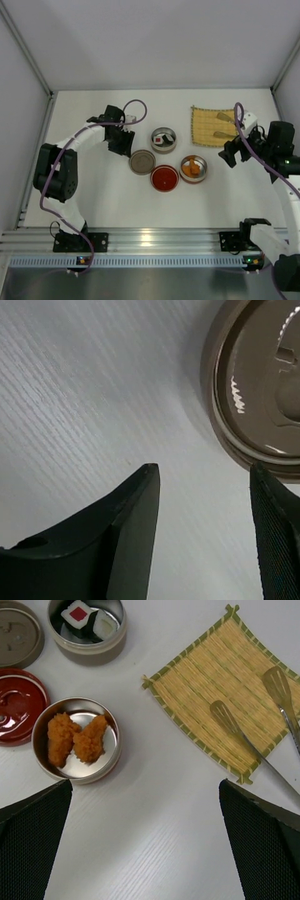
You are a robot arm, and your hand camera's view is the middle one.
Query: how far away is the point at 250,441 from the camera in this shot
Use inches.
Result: 7in
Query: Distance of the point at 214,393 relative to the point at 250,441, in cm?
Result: 3cm
